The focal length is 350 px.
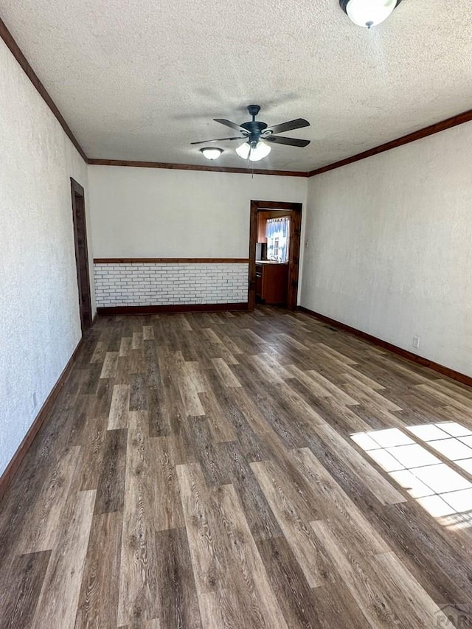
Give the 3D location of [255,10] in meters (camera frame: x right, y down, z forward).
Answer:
(0.11, -1.73, 2.01)

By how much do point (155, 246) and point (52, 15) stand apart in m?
4.52

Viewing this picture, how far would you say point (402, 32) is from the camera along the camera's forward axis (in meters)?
2.21

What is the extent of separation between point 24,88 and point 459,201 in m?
4.04

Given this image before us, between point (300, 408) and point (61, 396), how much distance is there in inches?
84.5

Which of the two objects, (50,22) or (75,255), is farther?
(75,255)

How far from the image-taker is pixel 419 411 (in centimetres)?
307

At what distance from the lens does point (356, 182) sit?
5387mm

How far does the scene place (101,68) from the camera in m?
2.72

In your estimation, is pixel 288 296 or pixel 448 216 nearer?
pixel 448 216

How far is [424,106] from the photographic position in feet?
11.1

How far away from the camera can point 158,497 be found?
199cm

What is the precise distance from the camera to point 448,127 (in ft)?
12.2

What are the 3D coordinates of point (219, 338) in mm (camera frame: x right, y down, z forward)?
(-241, 354, 5141)

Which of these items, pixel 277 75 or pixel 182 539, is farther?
pixel 277 75

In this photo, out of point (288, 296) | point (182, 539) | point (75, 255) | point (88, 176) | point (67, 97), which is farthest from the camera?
point (288, 296)

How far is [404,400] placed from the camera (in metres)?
3.28

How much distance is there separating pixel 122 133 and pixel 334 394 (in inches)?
156

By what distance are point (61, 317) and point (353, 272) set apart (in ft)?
13.6

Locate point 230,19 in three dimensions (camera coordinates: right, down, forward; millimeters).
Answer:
(-33, -1746, 2092)

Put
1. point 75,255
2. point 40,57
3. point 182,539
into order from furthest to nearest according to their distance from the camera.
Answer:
1. point 75,255
2. point 40,57
3. point 182,539

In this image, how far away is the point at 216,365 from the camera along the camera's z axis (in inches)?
160

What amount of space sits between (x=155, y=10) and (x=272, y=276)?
600 centimetres
